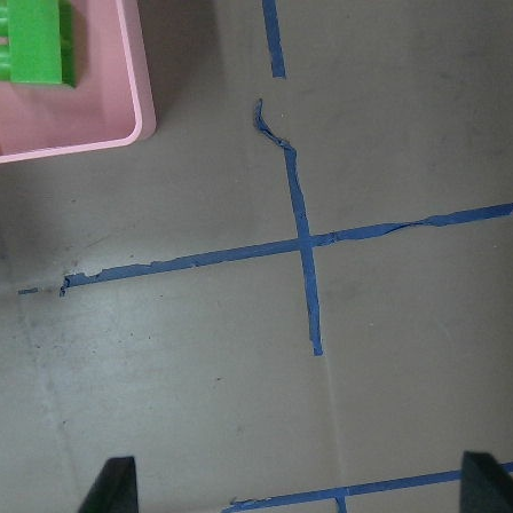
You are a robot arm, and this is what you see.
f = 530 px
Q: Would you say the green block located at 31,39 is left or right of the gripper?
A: left
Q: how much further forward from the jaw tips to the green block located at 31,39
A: Roughly 9.9 in ahead of the tips.
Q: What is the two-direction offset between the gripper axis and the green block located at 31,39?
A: It's 7.0 in to the left and 8.0 in up in the gripper's frame.
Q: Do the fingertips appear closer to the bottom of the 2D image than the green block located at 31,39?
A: Yes.
